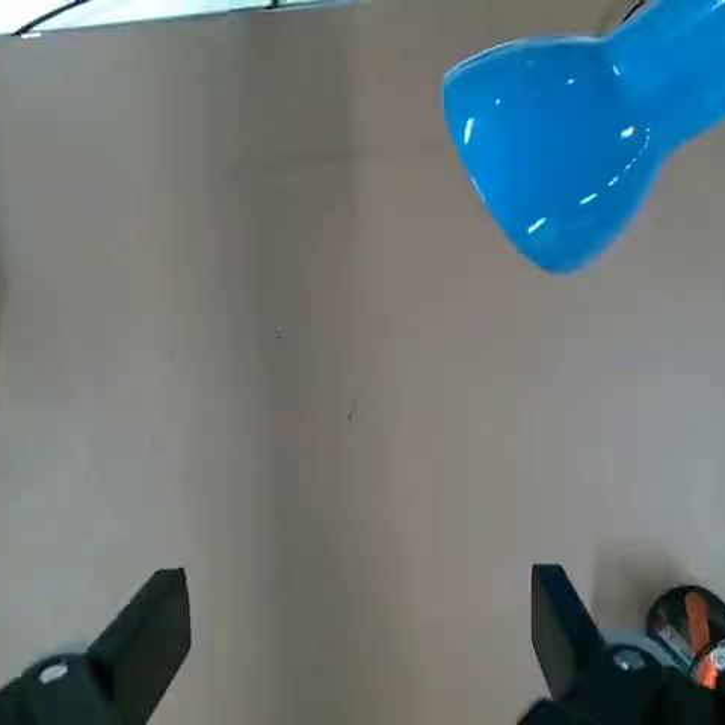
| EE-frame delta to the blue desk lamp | right: 0.08 m, then up: 0.14 m, then forward: 0.09 m |
